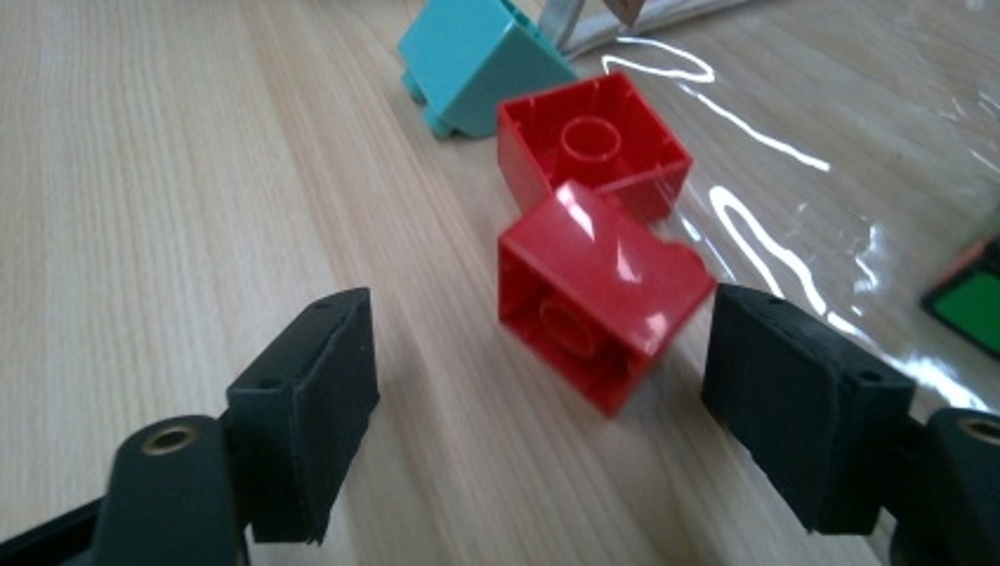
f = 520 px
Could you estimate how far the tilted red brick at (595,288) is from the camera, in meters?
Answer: ~0.081 meters.
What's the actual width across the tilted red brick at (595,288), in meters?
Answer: ~0.032 meters.
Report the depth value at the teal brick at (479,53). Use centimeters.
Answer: ~11.9 centimeters.
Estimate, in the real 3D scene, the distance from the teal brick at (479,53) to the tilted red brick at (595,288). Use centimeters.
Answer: ~6.9 centimeters.
